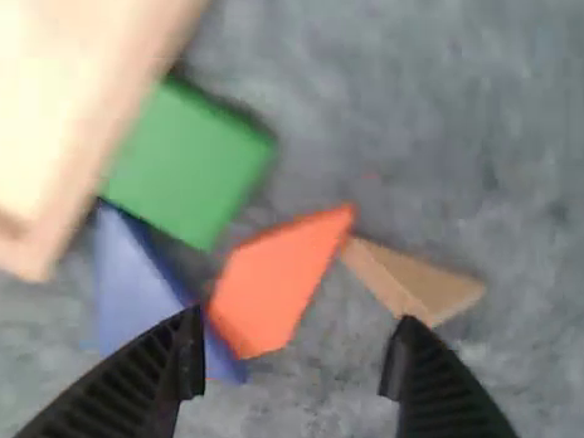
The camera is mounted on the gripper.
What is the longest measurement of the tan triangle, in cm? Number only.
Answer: 3.6
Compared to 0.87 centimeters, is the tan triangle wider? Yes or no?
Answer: Yes
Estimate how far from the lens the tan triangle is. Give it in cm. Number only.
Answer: 16.0
